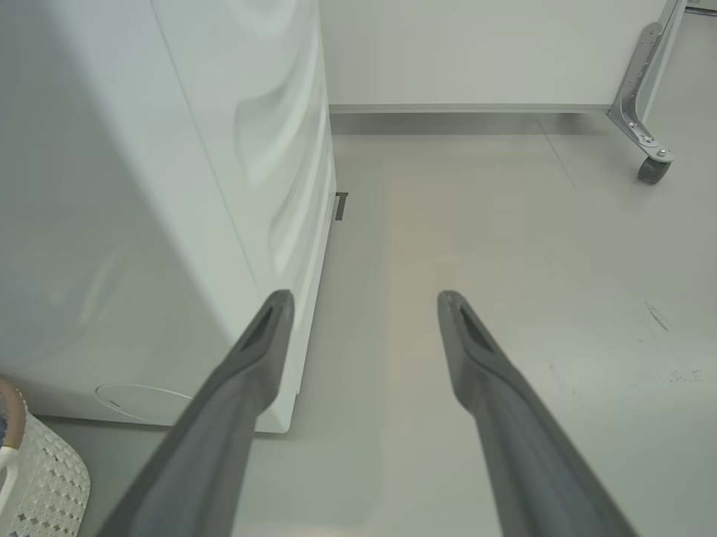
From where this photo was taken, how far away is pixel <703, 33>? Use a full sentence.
The range from the camera to pixel <703, 33> is 144.1 cm.
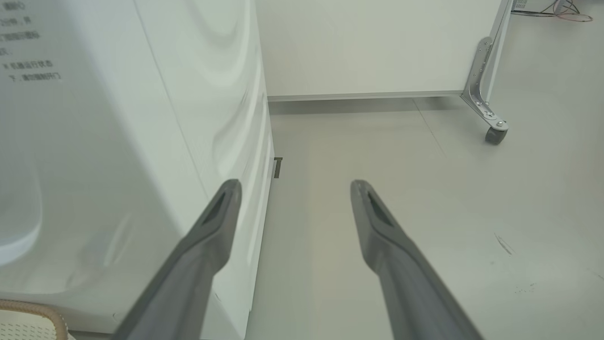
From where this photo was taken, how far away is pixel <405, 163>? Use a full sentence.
The range from the camera to pixel <405, 163> is 70.4 cm.
